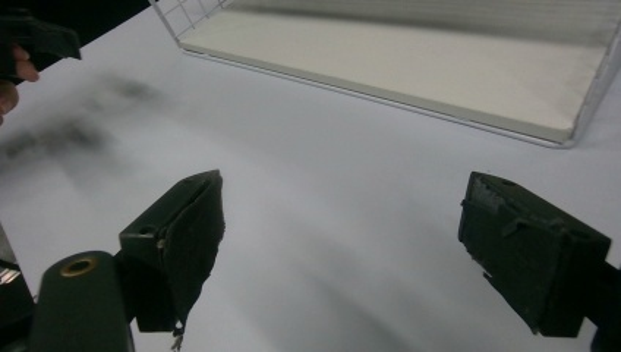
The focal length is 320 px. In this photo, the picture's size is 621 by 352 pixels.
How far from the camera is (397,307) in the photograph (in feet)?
0.48

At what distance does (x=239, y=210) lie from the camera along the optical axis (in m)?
0.21

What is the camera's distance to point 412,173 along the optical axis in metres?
0.19

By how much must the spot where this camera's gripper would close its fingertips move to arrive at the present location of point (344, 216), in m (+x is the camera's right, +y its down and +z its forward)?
(0.012, 0.017, 0.073)

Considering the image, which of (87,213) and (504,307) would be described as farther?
(87,213)

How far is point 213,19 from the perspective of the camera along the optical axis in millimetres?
391

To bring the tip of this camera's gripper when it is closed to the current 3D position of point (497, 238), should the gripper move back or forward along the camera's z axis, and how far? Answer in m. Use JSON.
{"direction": "back", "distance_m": 0.032}

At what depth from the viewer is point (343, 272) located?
165 mm

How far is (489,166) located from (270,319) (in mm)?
147

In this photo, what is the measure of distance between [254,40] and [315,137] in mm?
158

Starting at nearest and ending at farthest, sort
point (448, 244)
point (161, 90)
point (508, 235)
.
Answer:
point (508, 235) < point (448, 244) < point (161, 90)

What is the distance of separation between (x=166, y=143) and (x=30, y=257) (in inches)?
5.02

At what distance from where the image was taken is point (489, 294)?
0.464ft

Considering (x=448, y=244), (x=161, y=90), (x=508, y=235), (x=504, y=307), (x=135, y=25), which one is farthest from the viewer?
(x=135, y=25)

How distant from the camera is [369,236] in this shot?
17.4cm

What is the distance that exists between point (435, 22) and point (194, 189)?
0.26 meters

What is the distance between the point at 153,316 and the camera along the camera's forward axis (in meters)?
0.07

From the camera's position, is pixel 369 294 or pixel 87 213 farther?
pixel 87 213

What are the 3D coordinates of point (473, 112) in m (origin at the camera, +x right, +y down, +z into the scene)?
(0.101, -0.039, 0.194)

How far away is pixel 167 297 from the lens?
0.215 feet

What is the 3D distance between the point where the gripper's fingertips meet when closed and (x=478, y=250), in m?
0.05

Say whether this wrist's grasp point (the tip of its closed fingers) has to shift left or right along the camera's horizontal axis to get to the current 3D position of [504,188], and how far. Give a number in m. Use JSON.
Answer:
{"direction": "right", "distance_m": 0.042}

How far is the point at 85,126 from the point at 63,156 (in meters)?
0.04

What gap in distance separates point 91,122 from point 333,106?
0.873ft

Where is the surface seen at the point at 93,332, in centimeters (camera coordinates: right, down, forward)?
(-3.2, 2.3, 4.7)

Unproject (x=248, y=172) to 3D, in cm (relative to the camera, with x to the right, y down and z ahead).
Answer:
(-4.4, -0.2, 22.9)

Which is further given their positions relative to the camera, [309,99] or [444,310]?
[309,99]
